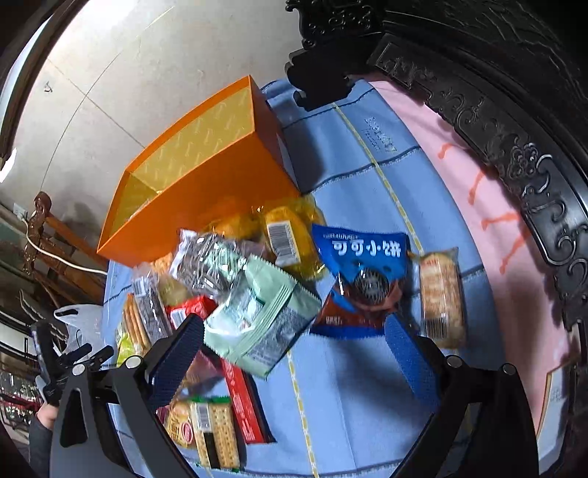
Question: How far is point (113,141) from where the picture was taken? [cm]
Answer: 38.0 centimetres

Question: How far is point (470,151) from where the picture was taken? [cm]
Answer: 20.4 centimetres

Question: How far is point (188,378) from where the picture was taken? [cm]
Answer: 20.1 centimetres

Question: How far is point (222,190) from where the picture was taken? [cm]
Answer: 24.1 centimetres

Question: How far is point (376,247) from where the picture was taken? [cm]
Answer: 19.1 centimetres

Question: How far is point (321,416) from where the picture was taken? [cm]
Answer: 17.3 centimetres

